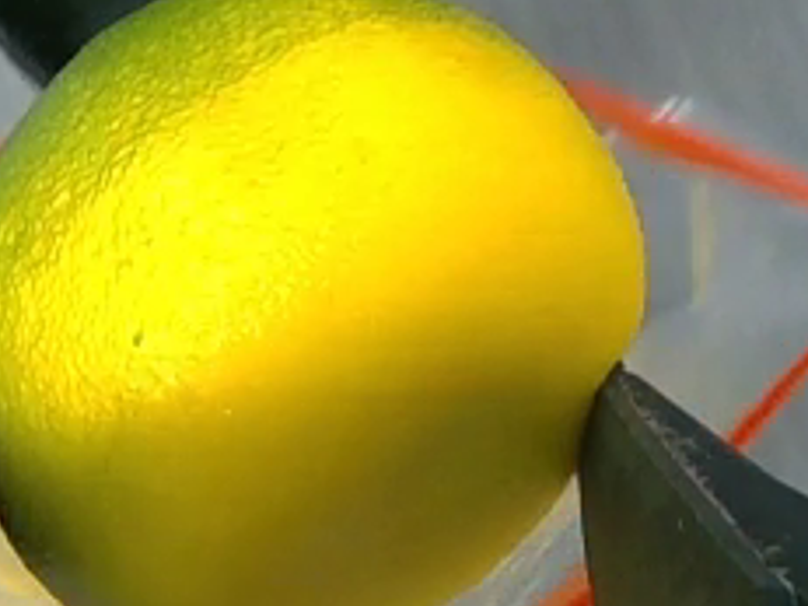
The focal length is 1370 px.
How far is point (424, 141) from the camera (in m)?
0.122
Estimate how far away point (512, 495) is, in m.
0.135
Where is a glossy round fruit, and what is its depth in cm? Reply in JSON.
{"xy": [299, 239], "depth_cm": 11.8}
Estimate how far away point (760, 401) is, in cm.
44.4
